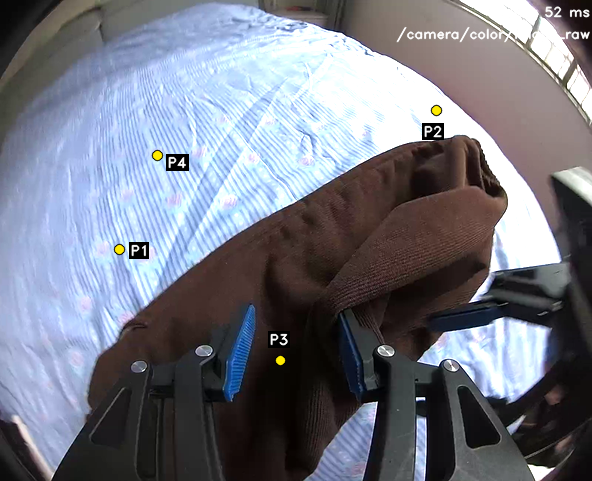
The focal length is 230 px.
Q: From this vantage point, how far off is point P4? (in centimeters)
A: 22.3 cm
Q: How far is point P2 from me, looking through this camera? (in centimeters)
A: 33.8 cm
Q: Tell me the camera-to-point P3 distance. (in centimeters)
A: 15.7 cm
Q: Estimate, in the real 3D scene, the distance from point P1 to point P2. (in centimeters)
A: 57.3 cm
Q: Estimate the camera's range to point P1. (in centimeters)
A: 17.8 cm
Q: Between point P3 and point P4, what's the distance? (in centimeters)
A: 26.0 cm
